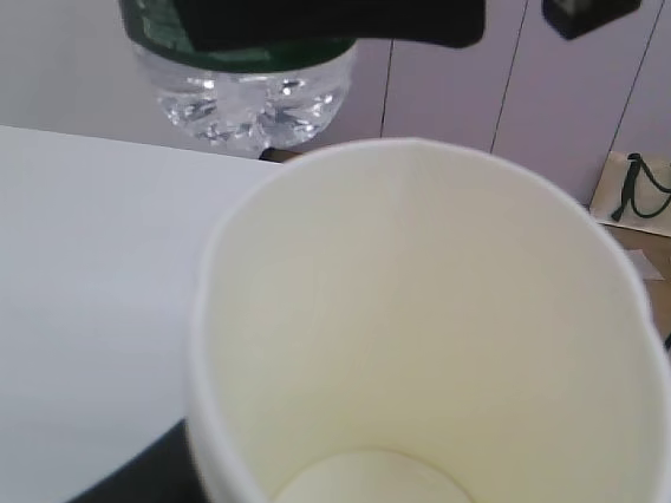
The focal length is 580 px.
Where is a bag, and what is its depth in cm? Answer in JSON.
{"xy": [650, 195], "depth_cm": 213.2}
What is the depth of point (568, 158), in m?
2.090
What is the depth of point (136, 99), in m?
0.979
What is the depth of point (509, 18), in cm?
183.0
